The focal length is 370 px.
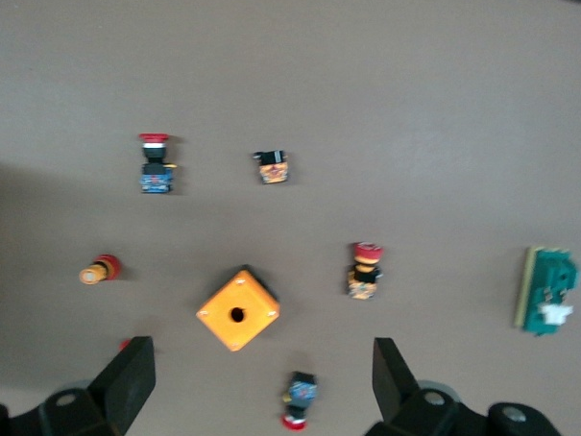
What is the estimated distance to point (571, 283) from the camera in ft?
1.590

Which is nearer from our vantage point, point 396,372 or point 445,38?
point 396,372

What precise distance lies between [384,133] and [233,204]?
0.228 metres

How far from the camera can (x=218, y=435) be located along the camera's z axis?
57.6 cm

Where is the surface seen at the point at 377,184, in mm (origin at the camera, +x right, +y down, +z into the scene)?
(121, -46, 513)

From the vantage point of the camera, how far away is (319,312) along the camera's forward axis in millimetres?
542

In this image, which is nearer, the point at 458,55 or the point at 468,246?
the point at 458,55

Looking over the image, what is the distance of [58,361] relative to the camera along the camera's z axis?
0.560 meters

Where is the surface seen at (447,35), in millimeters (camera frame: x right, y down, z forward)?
(204, -239, 482)

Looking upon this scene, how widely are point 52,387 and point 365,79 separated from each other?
64.7cm

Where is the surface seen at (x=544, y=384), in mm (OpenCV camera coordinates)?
(387, 254, 556)

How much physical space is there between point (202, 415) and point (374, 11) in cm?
63.0

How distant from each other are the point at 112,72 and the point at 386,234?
431 mm

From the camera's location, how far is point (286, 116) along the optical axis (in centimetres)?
50.1

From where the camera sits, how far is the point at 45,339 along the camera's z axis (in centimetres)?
55.5

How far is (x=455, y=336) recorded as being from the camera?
546 mm

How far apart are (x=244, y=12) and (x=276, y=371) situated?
0.504m

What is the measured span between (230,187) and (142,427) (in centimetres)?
40.3

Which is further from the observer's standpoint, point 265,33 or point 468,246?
point 468,246

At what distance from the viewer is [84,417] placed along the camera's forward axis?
3.77 inches

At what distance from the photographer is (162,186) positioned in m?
0.492
